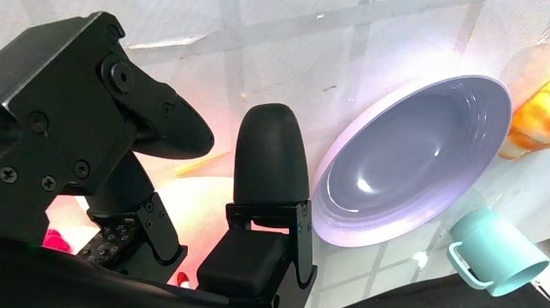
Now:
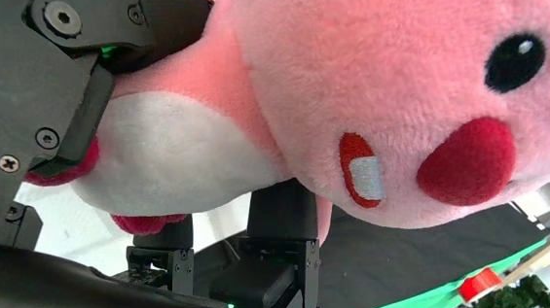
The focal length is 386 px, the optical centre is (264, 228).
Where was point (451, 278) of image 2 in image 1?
out of view
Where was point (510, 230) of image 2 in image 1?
out of view
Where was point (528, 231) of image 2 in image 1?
out of view
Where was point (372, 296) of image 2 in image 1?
out of view
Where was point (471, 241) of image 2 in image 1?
out of view
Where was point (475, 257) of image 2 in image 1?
out of view
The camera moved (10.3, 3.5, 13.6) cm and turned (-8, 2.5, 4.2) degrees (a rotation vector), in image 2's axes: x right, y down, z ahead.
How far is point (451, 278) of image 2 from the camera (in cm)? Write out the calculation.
Same point in image 1: out of view, so can't triangulate
Depth by eye ≈ 83.2 cm
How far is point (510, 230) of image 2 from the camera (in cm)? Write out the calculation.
Same point in image 1: out of view, so can't triangulate
Depth by eye ≈ 92.0 cm
